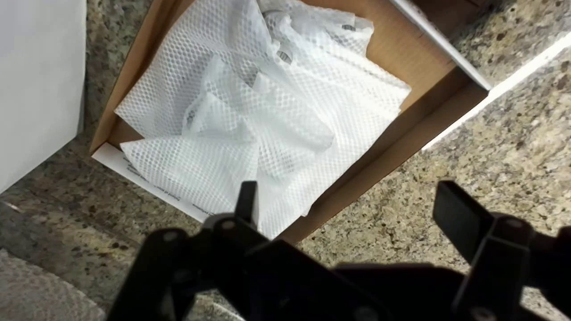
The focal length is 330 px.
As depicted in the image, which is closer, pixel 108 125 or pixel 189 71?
pixel 189 71

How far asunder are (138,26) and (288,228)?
34.0 centimetres

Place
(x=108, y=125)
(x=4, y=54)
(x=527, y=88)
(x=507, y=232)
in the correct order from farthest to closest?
1. (x=108, y=125)
2. (x=527, y=88)
3. (x=4, y=54)
4. (x=507, y=232)

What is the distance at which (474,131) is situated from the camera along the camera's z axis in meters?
0.407

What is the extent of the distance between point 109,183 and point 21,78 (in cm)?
23.3

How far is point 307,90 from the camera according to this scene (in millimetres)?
335

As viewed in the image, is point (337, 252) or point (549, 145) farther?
point (337, 252)

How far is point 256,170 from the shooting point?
42.0 cm

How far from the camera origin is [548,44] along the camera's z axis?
34.0 centimetres

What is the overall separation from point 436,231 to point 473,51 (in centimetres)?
28.1

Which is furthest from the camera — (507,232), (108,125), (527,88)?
(108,125)

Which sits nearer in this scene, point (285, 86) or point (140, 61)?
point (285, 86)

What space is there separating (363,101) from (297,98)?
0.076 m

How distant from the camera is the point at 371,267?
0.098 m

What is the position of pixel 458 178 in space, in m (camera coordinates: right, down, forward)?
(0.235, 0.023, 0.450)

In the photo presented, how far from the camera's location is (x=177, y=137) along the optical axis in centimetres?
41.1

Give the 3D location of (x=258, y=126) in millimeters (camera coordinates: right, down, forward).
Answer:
(-33, -40, 375)

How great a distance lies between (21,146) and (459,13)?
0.499m

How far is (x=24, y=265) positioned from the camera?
49.8 cm

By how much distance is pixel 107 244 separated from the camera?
0.460 meters

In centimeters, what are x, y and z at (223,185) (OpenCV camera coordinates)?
(-8.4, 3.2, 43.1)

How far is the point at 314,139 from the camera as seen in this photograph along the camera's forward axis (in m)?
0.377

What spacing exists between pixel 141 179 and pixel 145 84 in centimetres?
15.2
